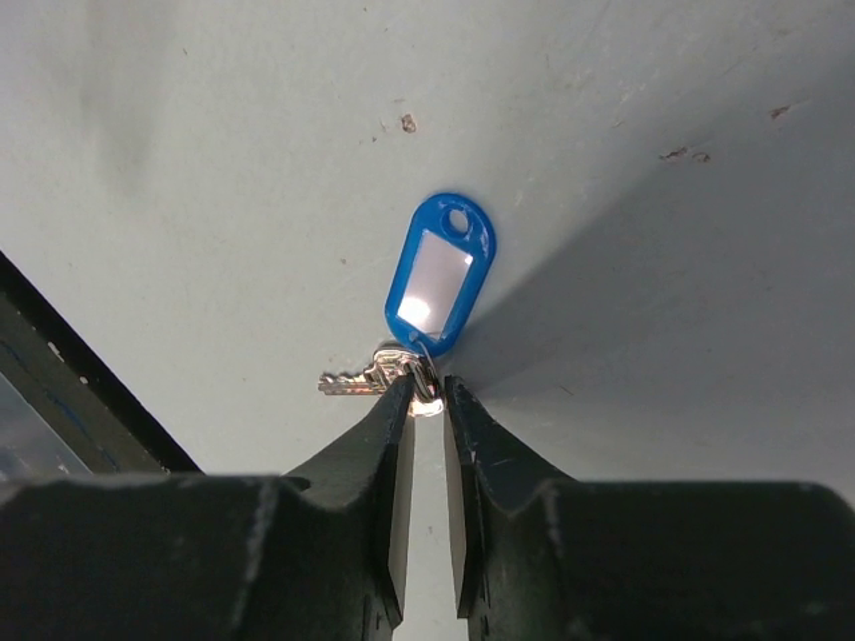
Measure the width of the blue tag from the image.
about 2.3 cm
